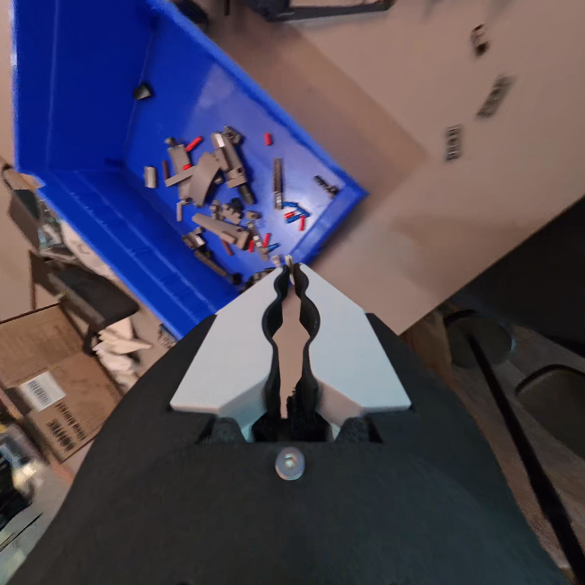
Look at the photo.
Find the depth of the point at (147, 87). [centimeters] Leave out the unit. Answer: 26.9
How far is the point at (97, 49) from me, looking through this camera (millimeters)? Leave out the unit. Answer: 233
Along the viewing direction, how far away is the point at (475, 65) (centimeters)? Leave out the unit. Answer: 17.1
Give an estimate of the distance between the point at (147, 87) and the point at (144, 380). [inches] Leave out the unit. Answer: 13.4
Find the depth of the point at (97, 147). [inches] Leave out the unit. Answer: 11.6
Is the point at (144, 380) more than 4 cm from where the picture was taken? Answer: Yes.
